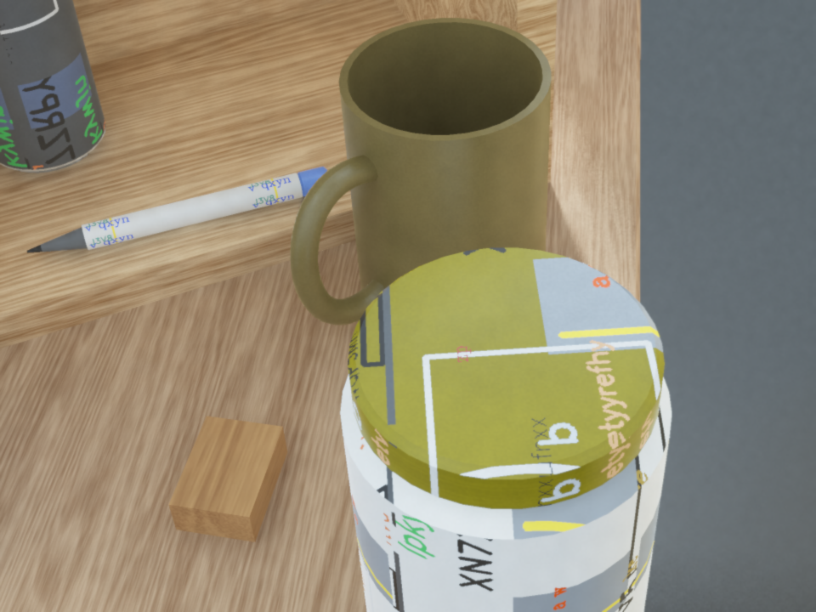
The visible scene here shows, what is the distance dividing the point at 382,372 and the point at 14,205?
302mm

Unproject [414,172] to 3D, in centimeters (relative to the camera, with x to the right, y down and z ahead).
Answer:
(0.2, -4.5, 43.4)

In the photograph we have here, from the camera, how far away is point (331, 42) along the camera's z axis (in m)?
0.63

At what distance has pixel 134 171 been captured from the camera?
564 millimetres

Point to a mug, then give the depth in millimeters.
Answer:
[427,174], 433 millimeters

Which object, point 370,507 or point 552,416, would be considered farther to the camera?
point 370,507

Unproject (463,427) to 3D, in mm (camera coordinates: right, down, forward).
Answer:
(13, 28, 291)

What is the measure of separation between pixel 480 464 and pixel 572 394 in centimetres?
3.0

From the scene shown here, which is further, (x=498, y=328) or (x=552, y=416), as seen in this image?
(x=498, y=328)

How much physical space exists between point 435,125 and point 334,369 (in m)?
0.10

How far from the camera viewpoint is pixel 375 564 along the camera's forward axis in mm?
333

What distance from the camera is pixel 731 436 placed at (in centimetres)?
133.3

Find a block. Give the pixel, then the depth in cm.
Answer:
[229, 478], 44.2 cm

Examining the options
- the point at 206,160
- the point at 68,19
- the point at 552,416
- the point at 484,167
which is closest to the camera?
the point at 552,416

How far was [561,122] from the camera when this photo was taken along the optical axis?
60.1cm

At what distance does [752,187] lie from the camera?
1.61 metres

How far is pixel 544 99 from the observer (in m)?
0.44

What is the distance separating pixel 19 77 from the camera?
527mm

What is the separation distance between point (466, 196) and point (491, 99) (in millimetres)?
68
